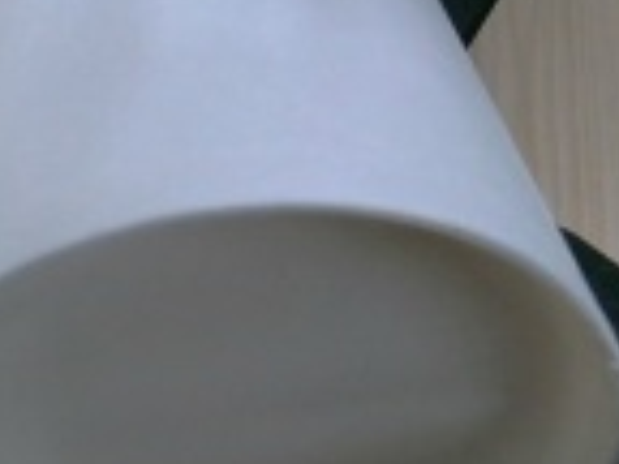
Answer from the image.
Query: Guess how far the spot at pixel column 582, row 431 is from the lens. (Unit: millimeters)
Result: 73 millimeters
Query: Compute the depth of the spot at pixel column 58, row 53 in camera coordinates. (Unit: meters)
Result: 0.068 meters
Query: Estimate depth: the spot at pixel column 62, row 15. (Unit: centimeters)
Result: 7.0 centimeters
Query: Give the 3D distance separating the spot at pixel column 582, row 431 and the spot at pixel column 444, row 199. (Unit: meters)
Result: 0.022 meters
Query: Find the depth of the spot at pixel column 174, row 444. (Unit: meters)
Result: 0.070 meters
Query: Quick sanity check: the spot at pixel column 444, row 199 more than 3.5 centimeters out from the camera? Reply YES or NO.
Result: YES
